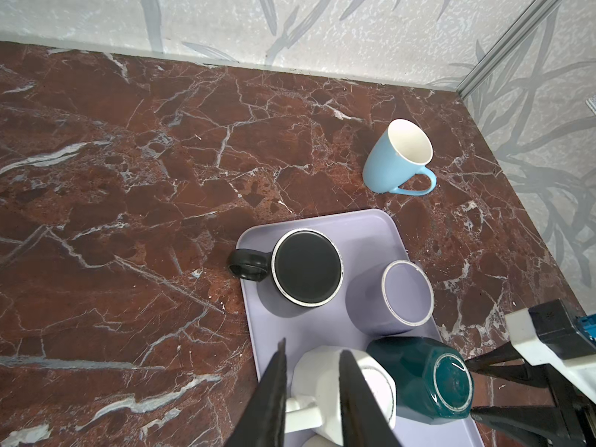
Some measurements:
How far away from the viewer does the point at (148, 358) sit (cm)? 27.9 cm.
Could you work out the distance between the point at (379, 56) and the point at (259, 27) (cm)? 29.5 cm.
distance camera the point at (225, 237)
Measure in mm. 352 mm.
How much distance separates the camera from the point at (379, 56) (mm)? 593 mm.
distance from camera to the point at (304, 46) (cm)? 53.0 cm.
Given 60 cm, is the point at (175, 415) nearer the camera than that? Yes.
